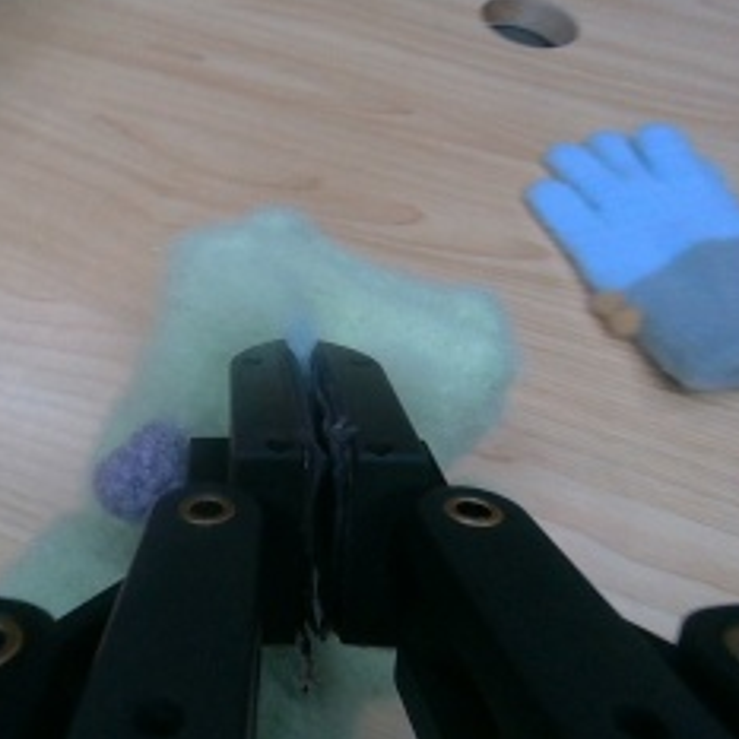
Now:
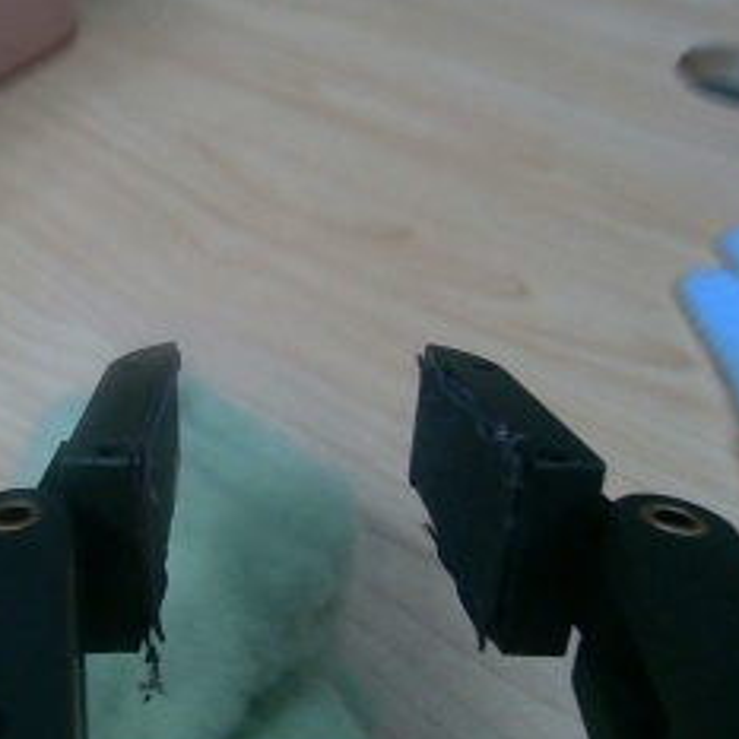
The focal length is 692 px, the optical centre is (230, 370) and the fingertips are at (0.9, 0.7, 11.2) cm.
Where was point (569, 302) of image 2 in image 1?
[453, 220]
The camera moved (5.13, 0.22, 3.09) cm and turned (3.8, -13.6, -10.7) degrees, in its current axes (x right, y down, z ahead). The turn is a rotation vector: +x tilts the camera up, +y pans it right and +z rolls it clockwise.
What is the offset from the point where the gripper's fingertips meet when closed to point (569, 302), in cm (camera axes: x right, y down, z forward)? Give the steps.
Same point in image 1: (453, 220)
Lens distortion: small
With the camera's turn undone = (453, 220) rotated by (-3.8, 13.6, 10.7) degrees = (672, 317)
Parallax in x = 672 - 569 = 103 px
Pixels from centre = 672 - 230 = 442 px
Depth = (focal length * move right - pixels from centre * move ahead) / parallax = (692 * 5.13 - 442 * 3.09) / 103 = (3549.96 - 1365.78) / 103 = 2184.18 / 103 = 21.2 cm
Right of the camera = (x - centre x) * depth / focal length = (569 - 230) * 21.2 / 692 = 10.4 cm
Down from the camera = (y - centre y) * depth / focal length = (302 - 370) * 21.2 / 692 = -2.1 cm
Offset = (right, down, depth) - fingertips = (10.4, -2.1, 21.2) - (0.9, 0.7, 11.2) = (9.5, -2.8, 10.0) cm
Would closing now pinch that exact spot? no
